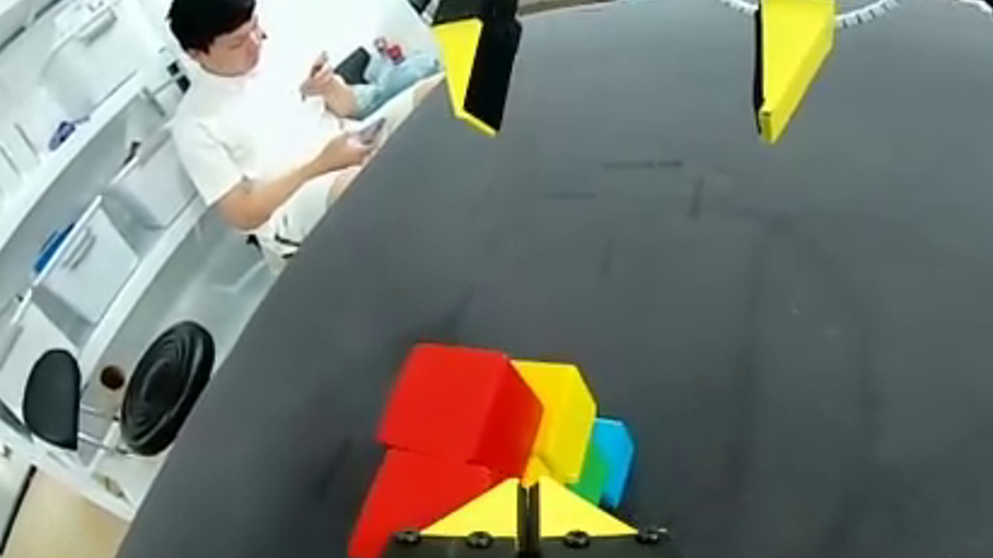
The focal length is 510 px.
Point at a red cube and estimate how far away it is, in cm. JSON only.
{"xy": [462, 407], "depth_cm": 12.2}
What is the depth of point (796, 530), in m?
0.169
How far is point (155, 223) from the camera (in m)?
1.167
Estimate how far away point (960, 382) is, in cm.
17.2
